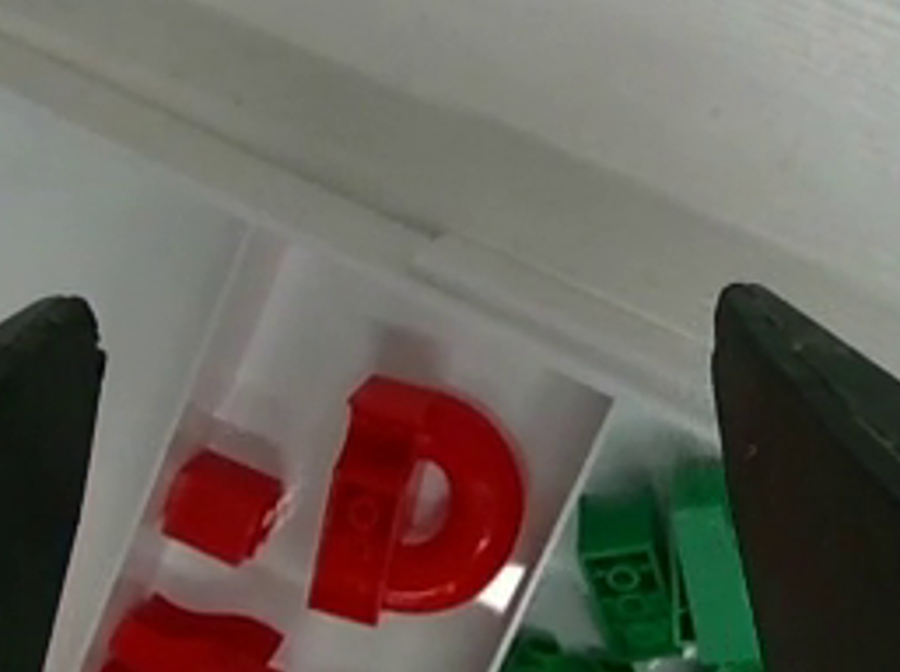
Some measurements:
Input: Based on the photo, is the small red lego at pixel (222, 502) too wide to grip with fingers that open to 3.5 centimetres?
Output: no
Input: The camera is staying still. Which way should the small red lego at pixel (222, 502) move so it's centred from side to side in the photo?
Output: right
